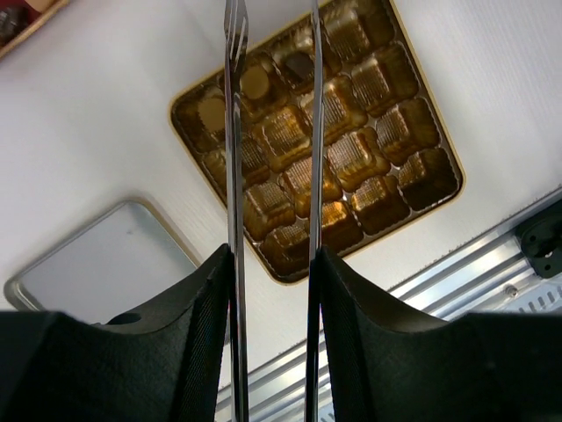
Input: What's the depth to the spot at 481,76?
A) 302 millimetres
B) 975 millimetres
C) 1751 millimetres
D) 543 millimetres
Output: A
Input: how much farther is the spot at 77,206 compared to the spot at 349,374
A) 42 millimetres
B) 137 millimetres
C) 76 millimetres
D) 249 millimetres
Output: D
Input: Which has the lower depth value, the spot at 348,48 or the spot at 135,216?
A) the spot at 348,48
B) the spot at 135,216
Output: A
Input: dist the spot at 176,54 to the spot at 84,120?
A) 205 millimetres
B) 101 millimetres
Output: B
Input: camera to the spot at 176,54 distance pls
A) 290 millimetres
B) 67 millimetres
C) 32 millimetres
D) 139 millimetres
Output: A
